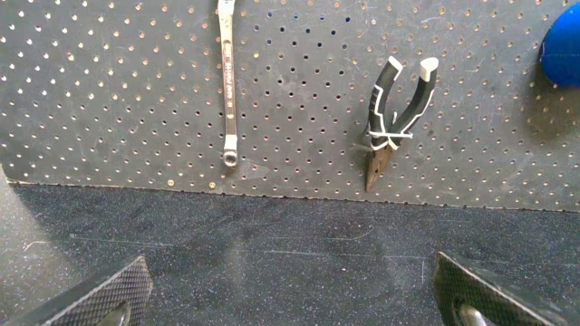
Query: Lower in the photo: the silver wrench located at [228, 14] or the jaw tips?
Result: the jaw tips
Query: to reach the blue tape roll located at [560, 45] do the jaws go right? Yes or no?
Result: yes
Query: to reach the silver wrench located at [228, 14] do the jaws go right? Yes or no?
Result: no
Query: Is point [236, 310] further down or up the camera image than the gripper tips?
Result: down
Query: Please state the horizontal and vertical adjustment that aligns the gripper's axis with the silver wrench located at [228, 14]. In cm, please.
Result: left by 5.8, up by 7.9
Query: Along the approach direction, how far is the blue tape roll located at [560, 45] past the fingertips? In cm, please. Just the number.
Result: 23.9
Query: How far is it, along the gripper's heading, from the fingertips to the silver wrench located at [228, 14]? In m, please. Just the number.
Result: 0.228
